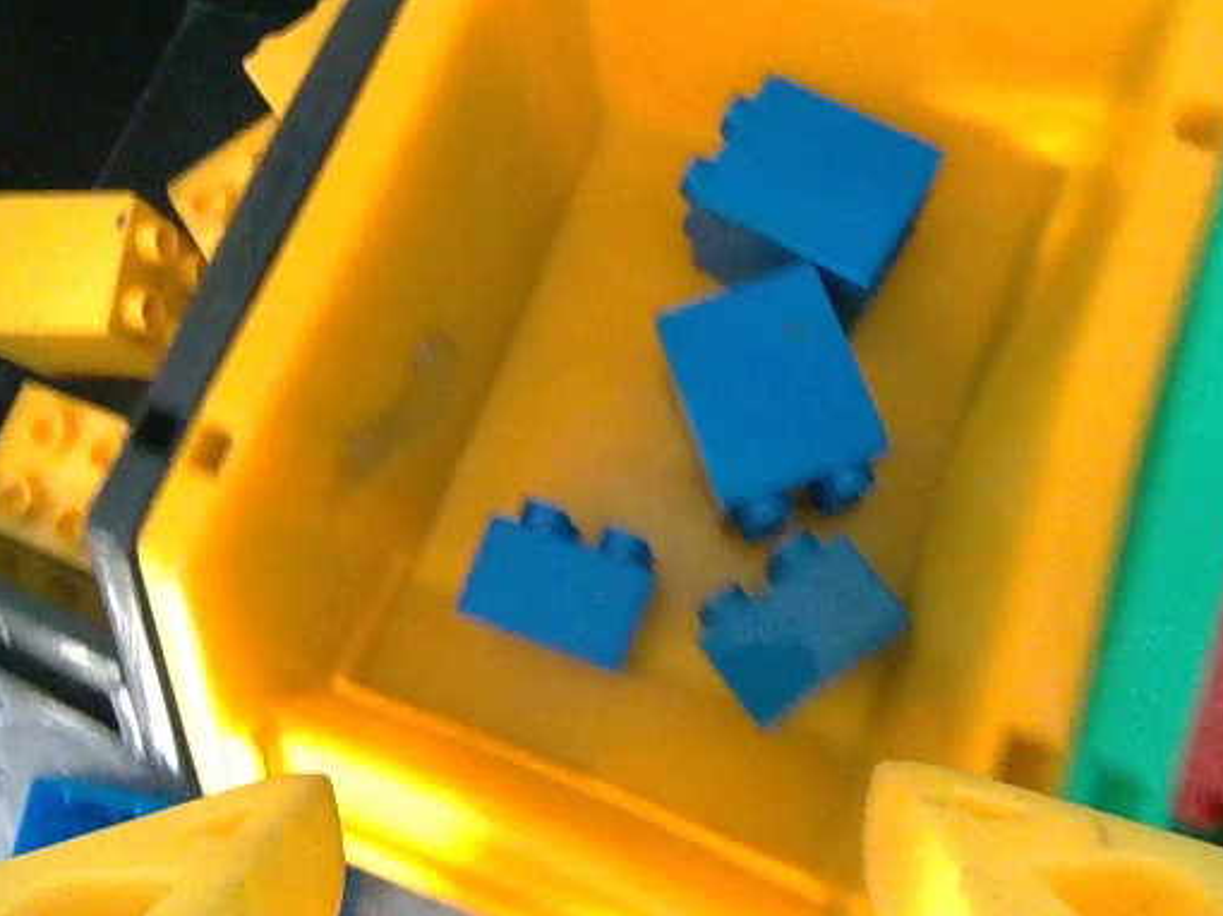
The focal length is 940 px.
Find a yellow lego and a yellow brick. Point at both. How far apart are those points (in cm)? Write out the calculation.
Yellow lego: at (75, 284), depth ≈ 19.6 cm
Yellow brick: at (53, 452), depth ≈ 20.0 cm
Gap in the image plane ≈ 3.6 cm
Depth gap = 20.0 - 19.6 = 0.4 cm
Distance = √(gap in the image plane² + depth gap²) = √(3.6² + 0.4²) = 3.6 cm
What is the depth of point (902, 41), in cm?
16.6
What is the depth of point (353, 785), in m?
0.154
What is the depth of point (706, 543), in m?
0.195
